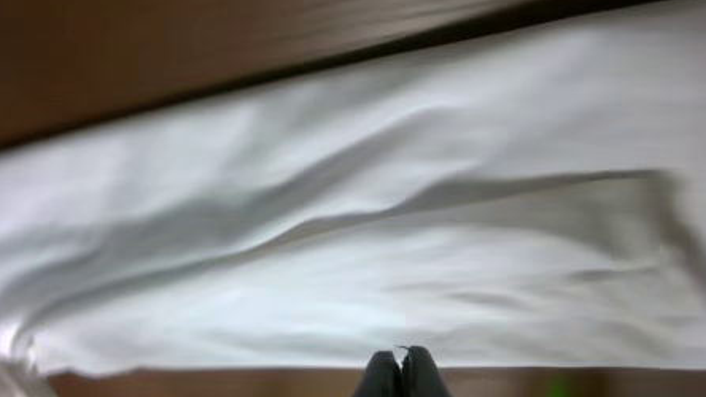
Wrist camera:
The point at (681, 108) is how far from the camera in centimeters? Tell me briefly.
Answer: Around 13.3 centimetres.
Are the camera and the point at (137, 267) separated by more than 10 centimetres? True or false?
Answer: True.
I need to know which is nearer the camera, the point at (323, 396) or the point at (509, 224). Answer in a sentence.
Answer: The point at (509, 224) is closer to the camera.
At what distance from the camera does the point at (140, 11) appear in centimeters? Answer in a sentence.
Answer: It's 16.7 centimetres away.
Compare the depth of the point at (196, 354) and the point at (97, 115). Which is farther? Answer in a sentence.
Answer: The point at (196, 354) is more distant.
